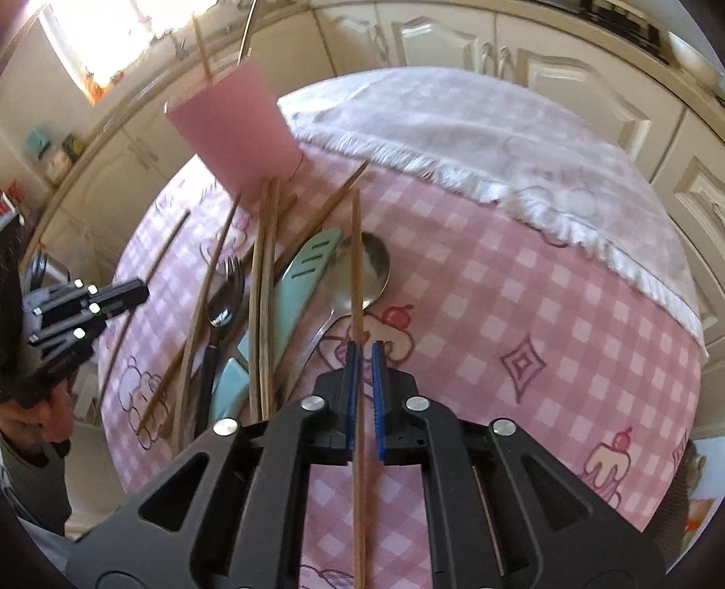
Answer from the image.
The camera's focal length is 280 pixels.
Who is nearer to the camera, the white cloth at x=476, y=118 or the spoon at x=369, y=267?
=> the spoon
Roughly how far is the spoon at x=369, y=267 from point x=171, y=280 in the actual scene?
=> approximately 17.8 centimeters
Does the camera see point x=499, y=349 from a shorter distance than point x=212, y=271?
=> yep
please estimate depth for point x=327, y=211
=> approximately 19.1 centimeters
